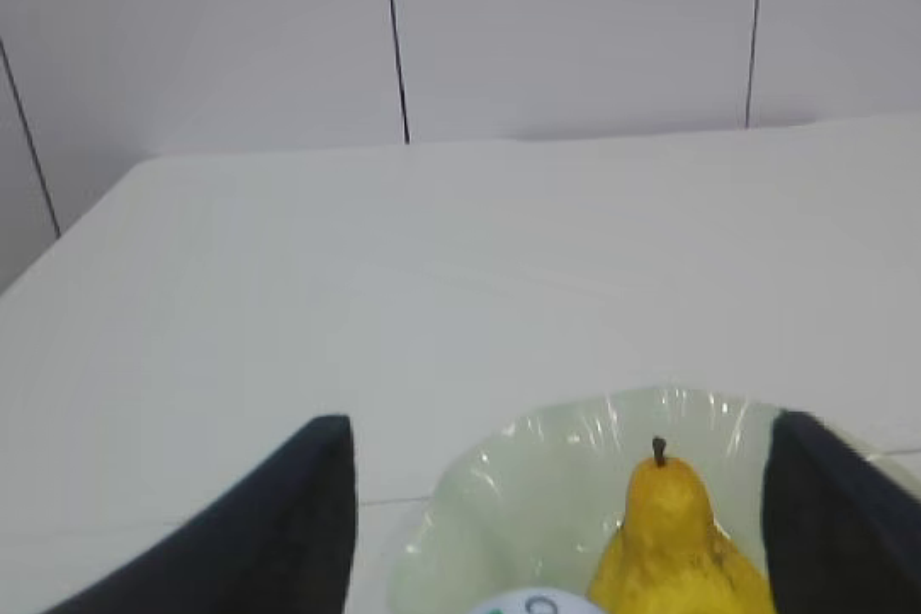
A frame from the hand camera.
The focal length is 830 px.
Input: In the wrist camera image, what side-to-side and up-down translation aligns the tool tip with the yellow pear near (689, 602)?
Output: Right 4.7 cm, down 14.4 cm.
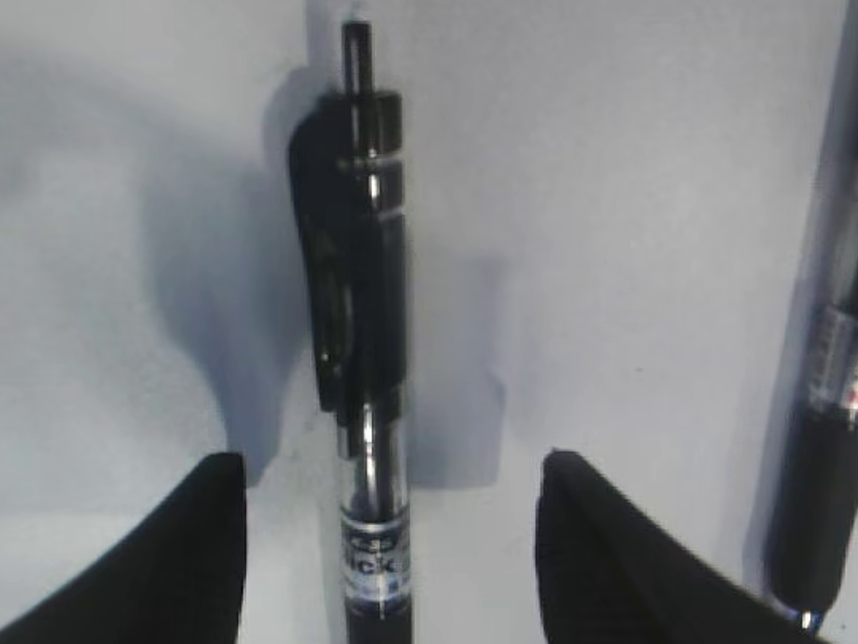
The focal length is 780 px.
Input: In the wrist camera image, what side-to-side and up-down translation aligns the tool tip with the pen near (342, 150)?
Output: Left 0.7 cm, up 5.4 cm.
